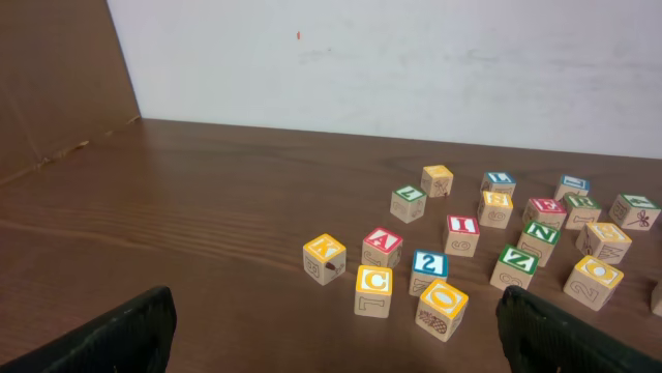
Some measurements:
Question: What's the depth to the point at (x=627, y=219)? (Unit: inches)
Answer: 15.1 in

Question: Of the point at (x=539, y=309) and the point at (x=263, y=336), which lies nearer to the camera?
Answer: the point at (x=539, y=309)

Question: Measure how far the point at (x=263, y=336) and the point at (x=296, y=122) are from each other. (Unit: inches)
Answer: 17.4 in

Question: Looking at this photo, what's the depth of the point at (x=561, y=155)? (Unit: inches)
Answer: 21.8 in

